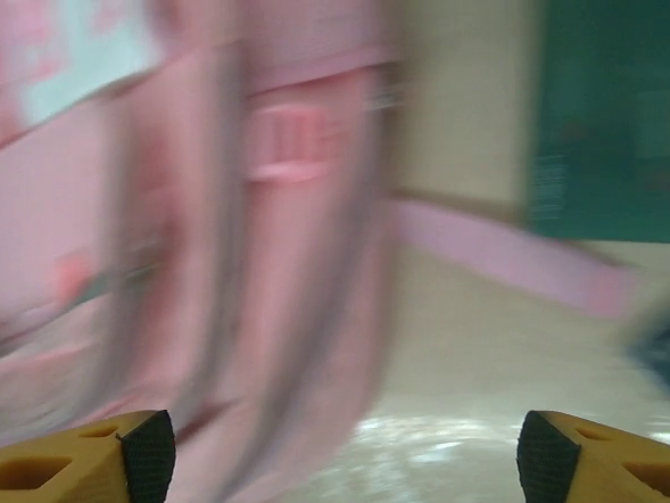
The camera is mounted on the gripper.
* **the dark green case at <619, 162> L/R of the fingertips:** right
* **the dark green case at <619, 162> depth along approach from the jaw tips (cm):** 11.9
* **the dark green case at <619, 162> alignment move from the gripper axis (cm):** 11.4 right, 2.9 up
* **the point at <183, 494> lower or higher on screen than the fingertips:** lower
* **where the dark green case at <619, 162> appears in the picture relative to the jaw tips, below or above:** above
